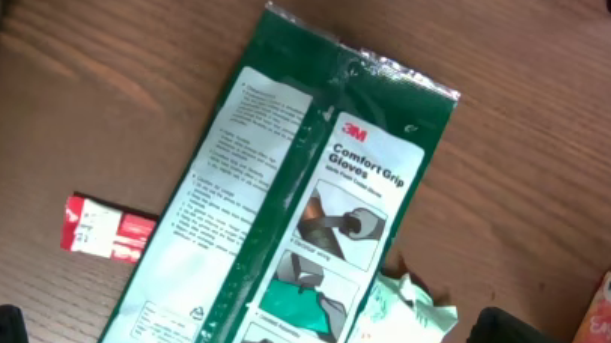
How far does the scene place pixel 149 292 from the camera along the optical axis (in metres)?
0.281

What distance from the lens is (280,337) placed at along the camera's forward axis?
287 mm

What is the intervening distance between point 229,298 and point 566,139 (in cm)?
27.3

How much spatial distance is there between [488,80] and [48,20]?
12.20 inches

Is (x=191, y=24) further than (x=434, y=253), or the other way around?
(x=434, y=253)

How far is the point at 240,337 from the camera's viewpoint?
0.284 metres

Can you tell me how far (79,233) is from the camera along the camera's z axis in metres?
0.288

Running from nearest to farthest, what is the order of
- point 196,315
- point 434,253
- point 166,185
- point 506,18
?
point 196,315, point 166,185, point 434,253, point 506,18

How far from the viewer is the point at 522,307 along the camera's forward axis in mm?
360

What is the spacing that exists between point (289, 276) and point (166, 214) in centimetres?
8.3

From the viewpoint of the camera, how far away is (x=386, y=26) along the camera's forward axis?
0.357 m

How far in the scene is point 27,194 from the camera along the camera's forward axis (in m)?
0.286

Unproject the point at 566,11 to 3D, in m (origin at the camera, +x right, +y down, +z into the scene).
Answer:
(0.197, -0.123, 0.395)

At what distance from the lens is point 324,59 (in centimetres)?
32.1

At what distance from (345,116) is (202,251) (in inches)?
4.83

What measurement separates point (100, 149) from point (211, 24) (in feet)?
0.368

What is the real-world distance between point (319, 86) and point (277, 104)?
0.098ft

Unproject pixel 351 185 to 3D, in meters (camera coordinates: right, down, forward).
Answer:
(0.027, 0.009, 0.307)

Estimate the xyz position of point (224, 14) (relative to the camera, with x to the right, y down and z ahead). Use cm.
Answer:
(-5.6, -10.8, 32.9)

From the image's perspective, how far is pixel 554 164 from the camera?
37.8cm

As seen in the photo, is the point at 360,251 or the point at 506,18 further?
the point at 506,18

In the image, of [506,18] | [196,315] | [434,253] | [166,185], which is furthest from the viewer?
[506,18]

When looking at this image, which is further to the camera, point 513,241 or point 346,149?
point 513,241
